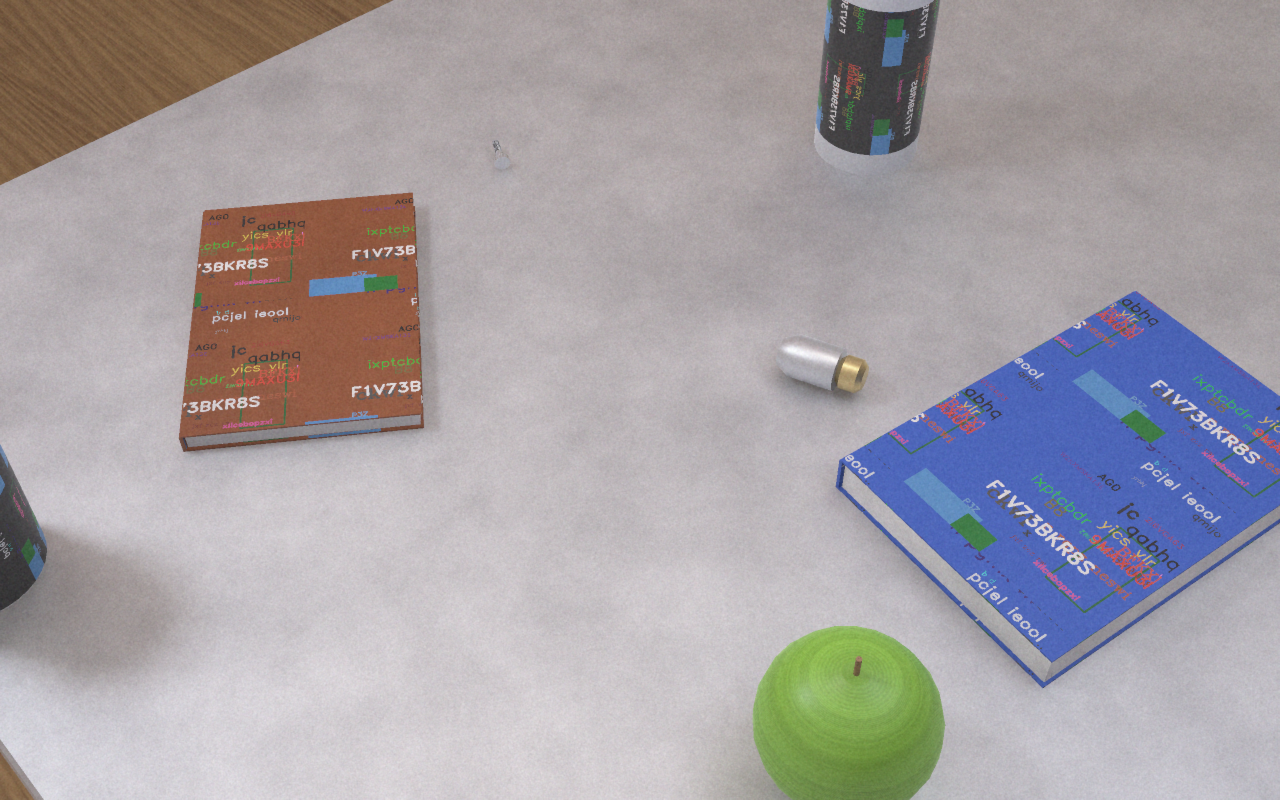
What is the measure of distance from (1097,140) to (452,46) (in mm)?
418

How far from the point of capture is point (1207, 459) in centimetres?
71.9

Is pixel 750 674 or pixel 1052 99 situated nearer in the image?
pixel 750 674

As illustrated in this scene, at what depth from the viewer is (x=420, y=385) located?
0.769 metres

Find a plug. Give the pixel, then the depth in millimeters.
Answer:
(821,364), 766 millimeters

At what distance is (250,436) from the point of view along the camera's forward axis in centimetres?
75.5

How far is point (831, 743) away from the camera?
571mm

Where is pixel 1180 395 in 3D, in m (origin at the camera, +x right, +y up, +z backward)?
(0.269, 0.002, -0.747)

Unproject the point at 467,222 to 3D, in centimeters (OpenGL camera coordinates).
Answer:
(-10.0, 10.3, -87.3)

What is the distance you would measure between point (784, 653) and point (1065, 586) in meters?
0.148

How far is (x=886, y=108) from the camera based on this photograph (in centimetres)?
86.5

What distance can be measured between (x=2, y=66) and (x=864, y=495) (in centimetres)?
185.0

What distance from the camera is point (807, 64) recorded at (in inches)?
38.53

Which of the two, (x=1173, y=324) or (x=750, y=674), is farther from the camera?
(x=1173, y=324)

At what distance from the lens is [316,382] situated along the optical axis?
2.529ft

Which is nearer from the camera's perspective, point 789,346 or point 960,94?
point 789,346

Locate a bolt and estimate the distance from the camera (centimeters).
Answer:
(500, 157), 89.9 centimeters

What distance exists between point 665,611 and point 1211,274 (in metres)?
0.381

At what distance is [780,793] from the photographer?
0.624 m
